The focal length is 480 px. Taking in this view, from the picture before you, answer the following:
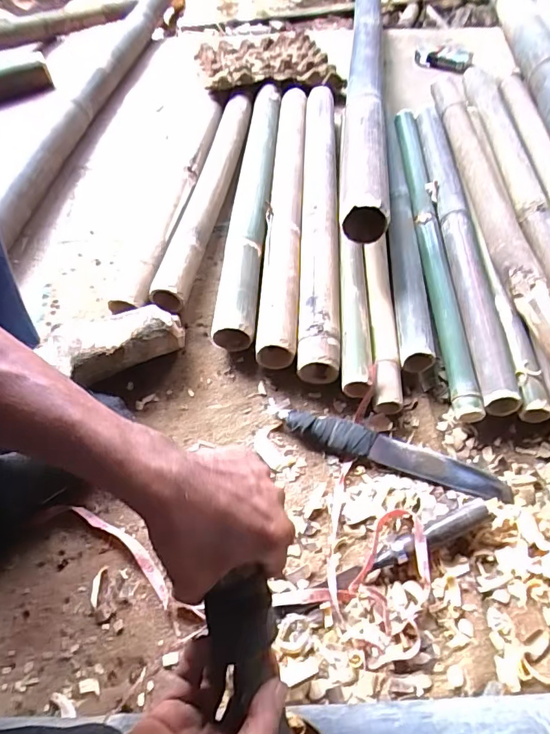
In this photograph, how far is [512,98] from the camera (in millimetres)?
875

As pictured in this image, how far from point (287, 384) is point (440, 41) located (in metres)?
0.97

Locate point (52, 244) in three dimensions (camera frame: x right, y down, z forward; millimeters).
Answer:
(-381, -210, 812)

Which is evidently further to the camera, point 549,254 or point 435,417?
point 549,254

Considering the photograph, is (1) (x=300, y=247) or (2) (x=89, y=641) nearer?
(2) (x=89, y=641)

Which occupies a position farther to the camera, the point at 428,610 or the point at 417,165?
the point at 417,165

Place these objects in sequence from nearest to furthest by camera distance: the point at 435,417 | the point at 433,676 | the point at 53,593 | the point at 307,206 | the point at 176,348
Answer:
1. the point at 433,676
2. the point at 53,593
3. the point at 435,417
4. the point at 176,348
5. the point at 307,206

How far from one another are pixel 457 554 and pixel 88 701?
382 mm

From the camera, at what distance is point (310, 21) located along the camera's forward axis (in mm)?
1586

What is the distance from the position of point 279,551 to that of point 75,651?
11.18 inches

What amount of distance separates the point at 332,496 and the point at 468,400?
7.46 inches

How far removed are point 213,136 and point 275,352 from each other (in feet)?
1.69

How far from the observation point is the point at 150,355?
0.62 metres

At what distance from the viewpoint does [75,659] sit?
0.46m

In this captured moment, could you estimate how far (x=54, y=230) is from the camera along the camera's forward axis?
825mm

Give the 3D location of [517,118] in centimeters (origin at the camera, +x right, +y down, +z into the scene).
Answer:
(43.4, -44.3, 84.8)

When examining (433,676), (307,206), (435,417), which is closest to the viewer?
(433,676)

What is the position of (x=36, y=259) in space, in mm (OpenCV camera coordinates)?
(-398, -179, 793)

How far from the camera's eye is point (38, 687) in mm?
451

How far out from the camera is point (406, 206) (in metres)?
0.74

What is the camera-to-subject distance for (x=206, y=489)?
0.996 feet

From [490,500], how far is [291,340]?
289mm

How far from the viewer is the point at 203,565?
0.31 meters
